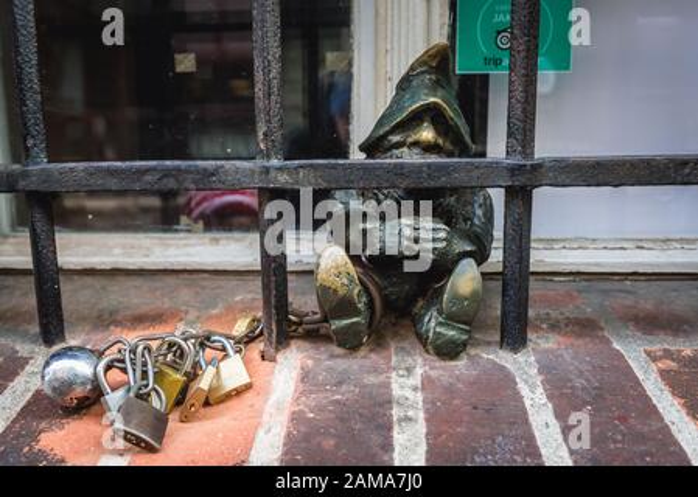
which one closer to camera, the bronze gnome figurine seen at (446, 224) or the round metal ball seen at (72, 376)?
From the camera's viewpoint, the closer of the bronze gnome figurine seen at (446, 224) and the round metal ball seen at (72, 376) is the round metal ball.
Measure the bronze gnome figurine seen at (446, 224) for me, longest side. Round it.
The longest visible dimension of the bronze gnome figurine seen at (446, 224) is 23 cm.
At what distance from the camera does the silver padlock seen at (143, 406) appear? Round it.
The distance from the camera to the silver padlock seen at (143, 406) is 76 cm.
open gripper how much for the round metal ball seen at (72, 376)? Round it.
Edge to edge, the round metal ball seen at (72, 376) spans 4 cm.
Measure the width of the bronze gnome figurine seen at (446, 224) from the image. Round it.
The bronze gnome figurine seen at (446, 224) measures 12 cm across.
